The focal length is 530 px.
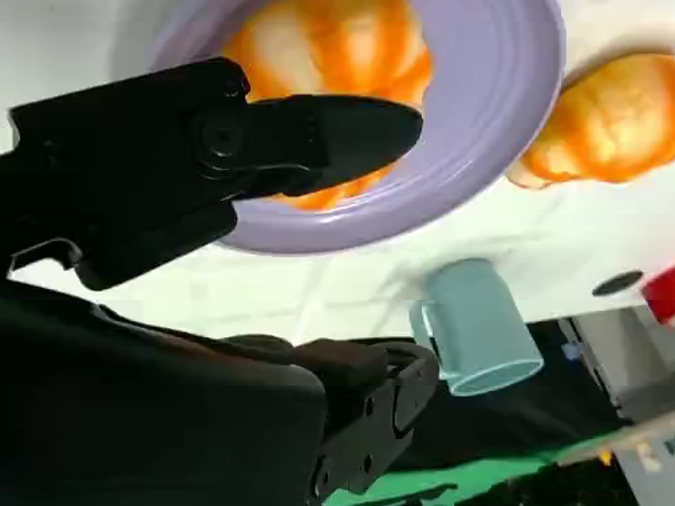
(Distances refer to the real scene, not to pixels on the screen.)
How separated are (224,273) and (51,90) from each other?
6.89 inches

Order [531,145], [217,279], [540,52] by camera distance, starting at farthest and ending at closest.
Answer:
[217,279]
[531,145]
[540,52]

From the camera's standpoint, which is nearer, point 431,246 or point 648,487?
point 431,246

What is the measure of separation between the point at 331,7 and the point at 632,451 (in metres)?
2.58

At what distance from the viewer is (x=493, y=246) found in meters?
0.43

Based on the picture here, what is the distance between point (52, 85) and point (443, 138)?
0.18 m

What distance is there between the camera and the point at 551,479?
153.63 inches

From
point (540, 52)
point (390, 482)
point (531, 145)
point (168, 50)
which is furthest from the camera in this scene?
point (390, 482)

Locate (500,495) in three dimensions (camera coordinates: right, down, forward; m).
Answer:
(1.252, 1.874, 3.984)

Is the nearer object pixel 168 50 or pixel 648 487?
pixel 168 50

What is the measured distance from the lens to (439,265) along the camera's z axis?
436mm

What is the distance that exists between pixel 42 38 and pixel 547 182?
263mm

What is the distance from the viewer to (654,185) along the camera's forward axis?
1.325 feet

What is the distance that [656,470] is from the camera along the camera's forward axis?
212.9 cm

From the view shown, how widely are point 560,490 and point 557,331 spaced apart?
3413 mm

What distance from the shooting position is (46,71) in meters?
0.20

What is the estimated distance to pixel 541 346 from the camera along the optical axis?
1.06 m

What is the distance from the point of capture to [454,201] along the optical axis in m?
0.31

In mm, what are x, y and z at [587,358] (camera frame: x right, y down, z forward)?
(521, 220, 1087)

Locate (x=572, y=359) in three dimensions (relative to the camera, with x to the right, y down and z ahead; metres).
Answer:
(0.482, 0.219, 1.069)

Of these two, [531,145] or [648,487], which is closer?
[531,145]

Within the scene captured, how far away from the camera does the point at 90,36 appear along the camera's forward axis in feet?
0.64

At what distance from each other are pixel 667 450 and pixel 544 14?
2407mm
